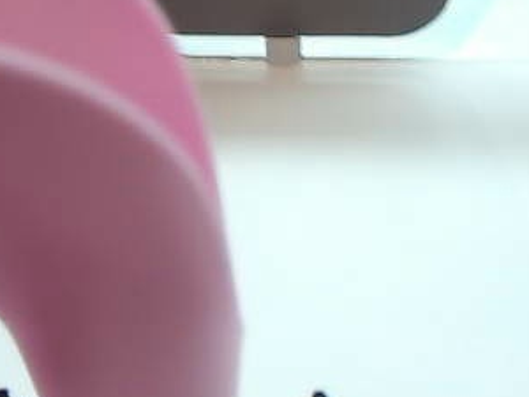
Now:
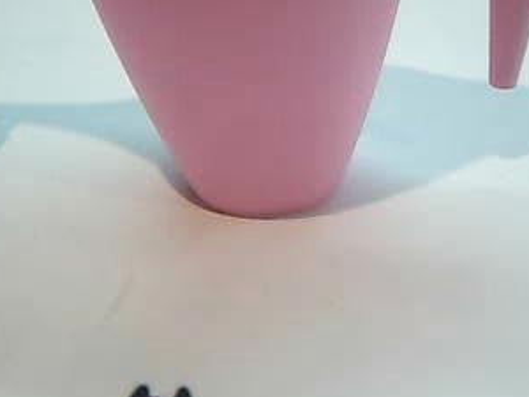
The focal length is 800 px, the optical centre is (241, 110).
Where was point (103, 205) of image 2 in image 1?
out of view
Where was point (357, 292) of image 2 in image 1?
out of view
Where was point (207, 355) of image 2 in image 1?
out of view
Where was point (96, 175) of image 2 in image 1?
out of view
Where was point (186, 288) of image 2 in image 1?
out of view
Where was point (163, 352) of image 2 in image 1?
out of view
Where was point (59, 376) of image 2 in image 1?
out of view
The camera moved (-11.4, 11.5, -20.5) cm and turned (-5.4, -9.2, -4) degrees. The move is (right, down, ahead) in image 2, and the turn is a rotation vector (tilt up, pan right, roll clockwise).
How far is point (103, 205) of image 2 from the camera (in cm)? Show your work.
Same point in image 1: out of view, so can't triangulate
Depth by eye ~ 41.9 cm
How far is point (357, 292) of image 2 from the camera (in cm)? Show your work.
Same point in image 1: out of view, so can't triangulate
Depth by eye ~ 35.6 cm
